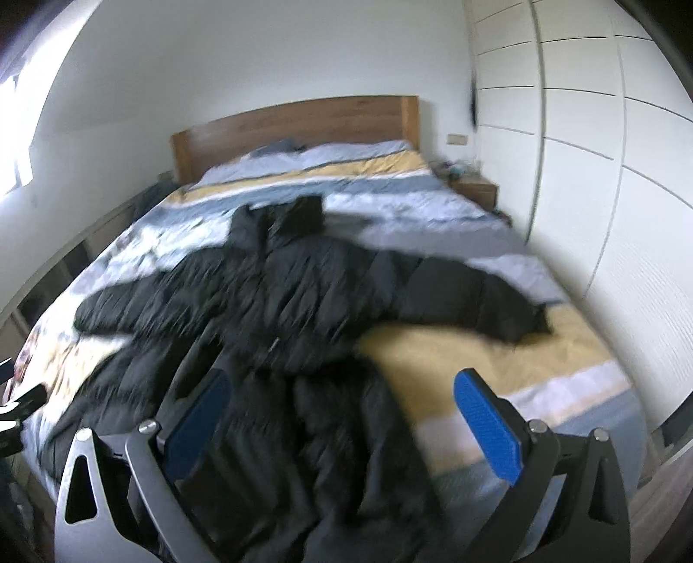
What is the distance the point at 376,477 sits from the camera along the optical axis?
19.8cm

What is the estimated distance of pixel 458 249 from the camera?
0.624 metres

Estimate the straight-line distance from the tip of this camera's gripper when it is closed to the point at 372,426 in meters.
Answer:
0.167

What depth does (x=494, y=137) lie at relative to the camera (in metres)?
1.399

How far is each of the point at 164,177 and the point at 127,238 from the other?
1182 millimetres

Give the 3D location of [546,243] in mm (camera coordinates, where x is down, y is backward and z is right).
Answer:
(-270, -1148, 1135)

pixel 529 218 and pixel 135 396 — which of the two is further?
pixel 529 218

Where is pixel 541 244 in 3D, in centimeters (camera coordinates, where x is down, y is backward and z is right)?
(-27.0, -119.8, 113.7)

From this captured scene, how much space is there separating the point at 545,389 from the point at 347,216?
74.0cm

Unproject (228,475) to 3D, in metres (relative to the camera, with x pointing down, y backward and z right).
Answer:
(0.177, -0.193, -0.110)

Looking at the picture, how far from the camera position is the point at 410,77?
4.591 ft

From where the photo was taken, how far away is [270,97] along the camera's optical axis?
1.473 m

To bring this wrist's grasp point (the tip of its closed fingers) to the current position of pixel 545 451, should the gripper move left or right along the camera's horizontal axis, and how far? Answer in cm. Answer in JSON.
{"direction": "right", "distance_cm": 5.6}

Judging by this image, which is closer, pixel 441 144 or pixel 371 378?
pixel 371 378

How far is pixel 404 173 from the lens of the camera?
1.361 m

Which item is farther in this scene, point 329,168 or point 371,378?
point 329,168

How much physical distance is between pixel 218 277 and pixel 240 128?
160.8 cm

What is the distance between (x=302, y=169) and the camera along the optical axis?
1464mm

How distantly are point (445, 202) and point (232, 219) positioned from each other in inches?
29.85

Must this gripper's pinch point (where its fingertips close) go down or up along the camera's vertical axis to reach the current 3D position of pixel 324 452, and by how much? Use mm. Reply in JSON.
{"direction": "down", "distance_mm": 126}

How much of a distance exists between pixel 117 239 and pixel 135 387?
3.550 ft

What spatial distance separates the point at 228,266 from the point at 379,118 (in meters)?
1.602

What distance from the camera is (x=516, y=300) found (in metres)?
0.390

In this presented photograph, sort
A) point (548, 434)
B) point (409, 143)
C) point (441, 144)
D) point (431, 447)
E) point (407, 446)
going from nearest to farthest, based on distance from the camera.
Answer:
point (548, 434), point (407, 446), point (431, 447), point (409, 143), point (441, 144)

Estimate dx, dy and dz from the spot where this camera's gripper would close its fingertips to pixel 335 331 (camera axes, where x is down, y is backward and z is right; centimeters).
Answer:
(2.2, -25.8, -1.2)

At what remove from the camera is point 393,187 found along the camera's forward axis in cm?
114.0

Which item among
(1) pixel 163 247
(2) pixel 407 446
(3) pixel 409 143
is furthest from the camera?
(3) pixel 409 143
